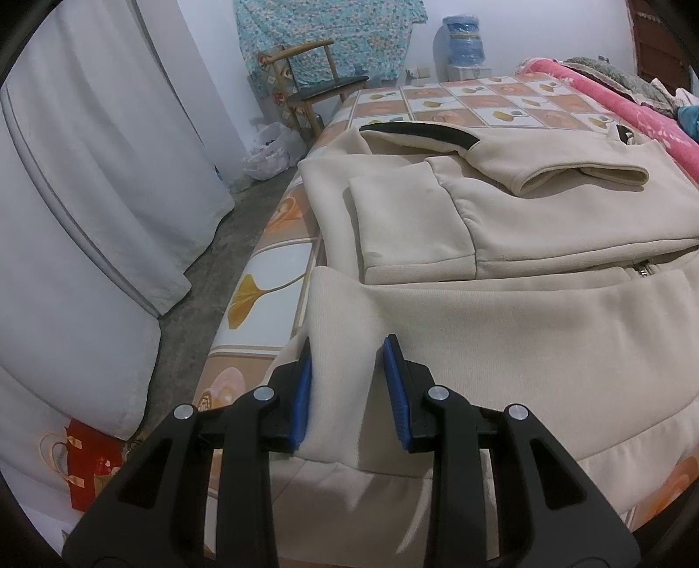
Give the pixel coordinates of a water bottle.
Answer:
(465, 37)

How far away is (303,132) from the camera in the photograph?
5.053 feet

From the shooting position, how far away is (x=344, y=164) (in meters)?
0.233

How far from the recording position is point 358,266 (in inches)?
6.20

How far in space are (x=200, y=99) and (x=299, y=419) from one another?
1.824 metres

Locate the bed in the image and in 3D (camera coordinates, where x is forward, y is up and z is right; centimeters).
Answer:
(480, 104), at (35.0, 29.7, 22.2)

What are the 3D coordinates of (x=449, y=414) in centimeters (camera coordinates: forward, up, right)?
(6.6, -3.9, 2.8)

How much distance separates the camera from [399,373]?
0.295 ft

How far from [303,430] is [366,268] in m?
0.093

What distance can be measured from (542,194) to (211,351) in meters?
0.276

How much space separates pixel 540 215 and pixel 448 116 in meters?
0.272

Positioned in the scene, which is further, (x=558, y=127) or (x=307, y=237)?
(x=558, y=127)

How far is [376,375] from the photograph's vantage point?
118 mm

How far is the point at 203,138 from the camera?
138.9 centimetres

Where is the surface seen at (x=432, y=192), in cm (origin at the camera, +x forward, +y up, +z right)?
(17.6, 6.0, 5.7)

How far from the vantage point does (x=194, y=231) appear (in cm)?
113.8

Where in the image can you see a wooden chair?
(315, 83)

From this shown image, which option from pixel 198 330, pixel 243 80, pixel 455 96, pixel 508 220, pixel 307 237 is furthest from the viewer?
pixel 243 80

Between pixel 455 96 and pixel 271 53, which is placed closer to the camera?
pixel 455 96

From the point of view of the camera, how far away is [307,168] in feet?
0.790

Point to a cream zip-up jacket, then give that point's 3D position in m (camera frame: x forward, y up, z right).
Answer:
[502,227], at (0.143, 0.031, 0.092)
